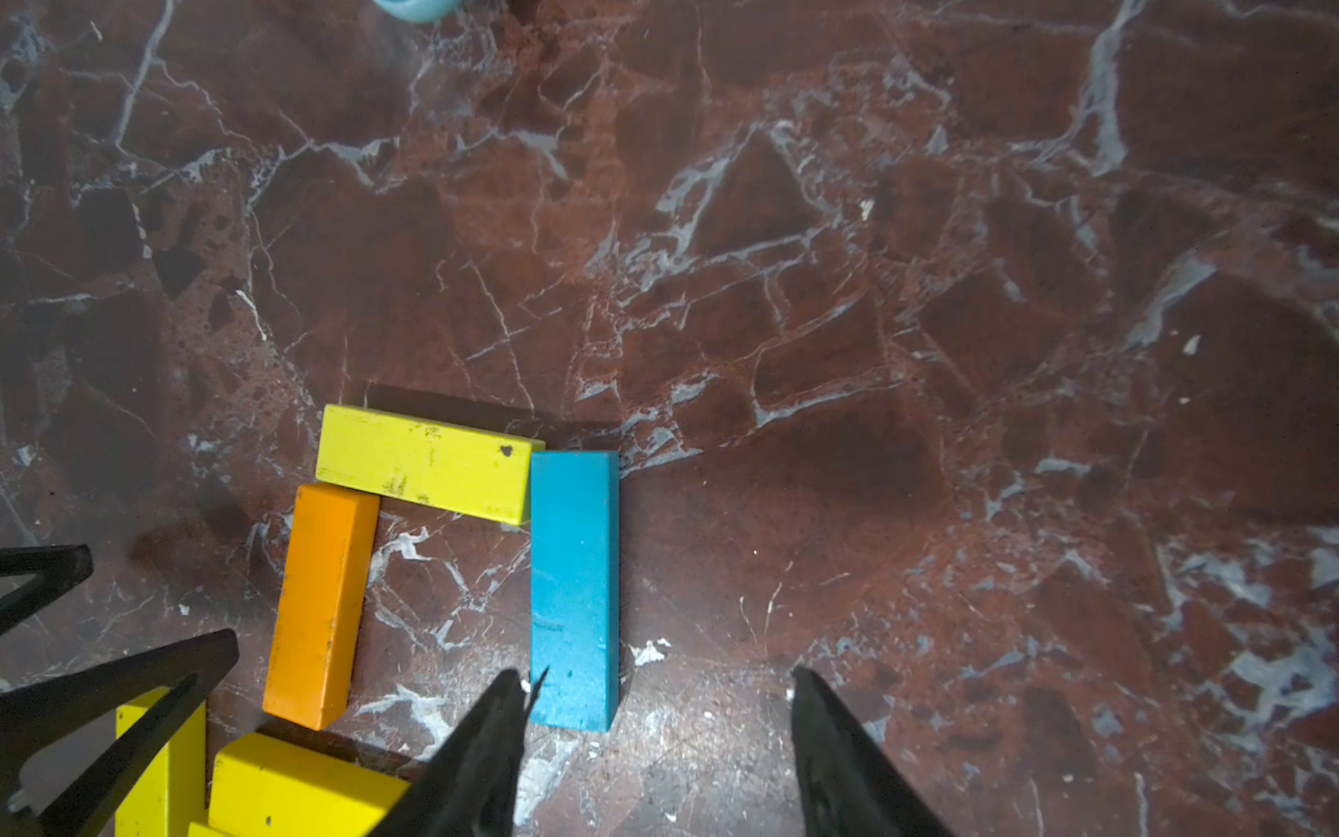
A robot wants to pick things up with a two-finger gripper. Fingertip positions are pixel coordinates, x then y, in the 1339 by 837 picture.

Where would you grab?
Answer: [[369, 372], [437, 538]]

